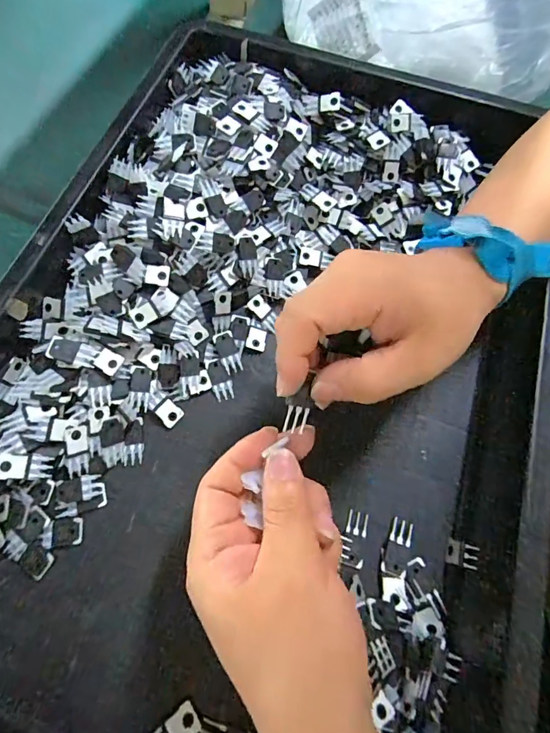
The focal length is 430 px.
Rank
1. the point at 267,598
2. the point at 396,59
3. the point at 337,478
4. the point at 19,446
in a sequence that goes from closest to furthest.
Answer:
the point at 267,598, the point at 19,446, the point at 337,478, the point at 396,59

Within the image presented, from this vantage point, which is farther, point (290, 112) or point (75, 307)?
point (290, 112)

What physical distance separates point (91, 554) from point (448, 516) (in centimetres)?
24.4

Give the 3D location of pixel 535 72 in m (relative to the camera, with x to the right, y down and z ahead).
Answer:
(0.216, -0.247, 0.330)

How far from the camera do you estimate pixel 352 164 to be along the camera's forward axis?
37.0 centimetres

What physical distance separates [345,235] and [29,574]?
342mm

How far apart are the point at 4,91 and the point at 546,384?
767mm

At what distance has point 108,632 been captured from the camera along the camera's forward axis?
0.305 meters

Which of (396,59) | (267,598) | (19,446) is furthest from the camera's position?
(396,59)

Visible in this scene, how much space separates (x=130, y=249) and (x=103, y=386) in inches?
4.00

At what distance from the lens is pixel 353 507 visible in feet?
1.098

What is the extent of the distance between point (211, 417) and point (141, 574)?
0.361ft

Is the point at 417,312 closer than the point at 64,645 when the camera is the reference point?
Yes

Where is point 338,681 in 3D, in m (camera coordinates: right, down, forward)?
(0.024, 0.121, 0.203)

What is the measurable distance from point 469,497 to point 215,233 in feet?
0.862

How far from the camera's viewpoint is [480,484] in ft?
1.082

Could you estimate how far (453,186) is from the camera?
369 millimetres

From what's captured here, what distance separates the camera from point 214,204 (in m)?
0.323

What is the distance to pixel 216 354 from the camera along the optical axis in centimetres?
34.8

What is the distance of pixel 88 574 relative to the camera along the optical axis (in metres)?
0.310

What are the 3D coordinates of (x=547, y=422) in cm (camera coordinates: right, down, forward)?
(18.5, 3.1, 31.7)

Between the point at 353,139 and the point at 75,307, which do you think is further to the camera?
the point at 353,139

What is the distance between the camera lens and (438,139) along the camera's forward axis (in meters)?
0.363
